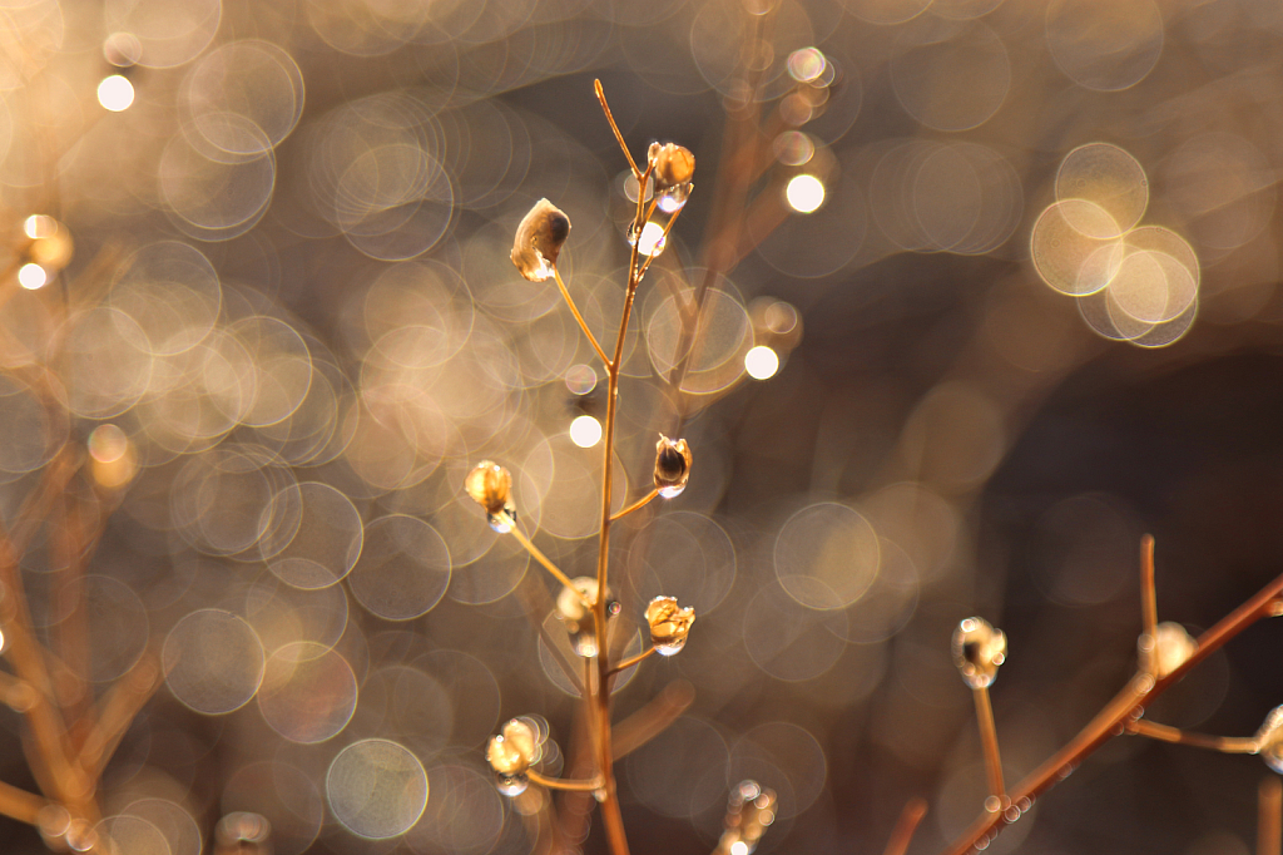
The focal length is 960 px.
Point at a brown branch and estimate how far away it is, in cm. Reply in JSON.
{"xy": [1192, 737], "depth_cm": 6.9}
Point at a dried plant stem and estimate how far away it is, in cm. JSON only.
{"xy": [1148, 602], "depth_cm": 7.1}
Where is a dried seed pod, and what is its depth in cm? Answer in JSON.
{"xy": [540, 241], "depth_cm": 6.2}
